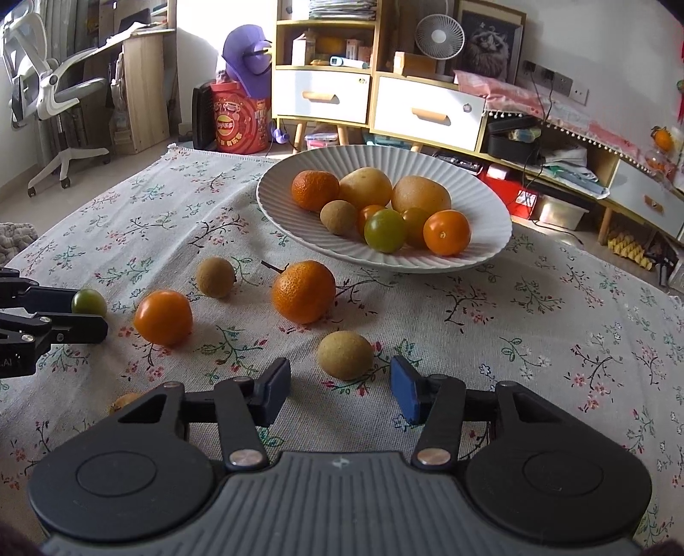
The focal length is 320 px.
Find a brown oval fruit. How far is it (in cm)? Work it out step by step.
Position in the image: (345, 355)
Edges: (322, 339), (368, 371)
Size in the image = √((368 − 322)² + (371 − 339)²) = 56 px
Physical size ≈ 2.7 cm
Depth = focal length × physical size / size in the image = 320 × 2.7 / 56 = 15.4 cm
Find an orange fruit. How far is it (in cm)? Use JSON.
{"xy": [162, 316], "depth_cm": 15.5}
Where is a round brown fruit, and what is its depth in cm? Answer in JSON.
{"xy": [214, 277], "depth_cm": 18.9}
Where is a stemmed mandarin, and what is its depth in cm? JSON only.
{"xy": [303, 291], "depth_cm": 16.9}
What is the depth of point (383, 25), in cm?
76.8
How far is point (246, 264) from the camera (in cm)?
22.1
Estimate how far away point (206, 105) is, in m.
1.11
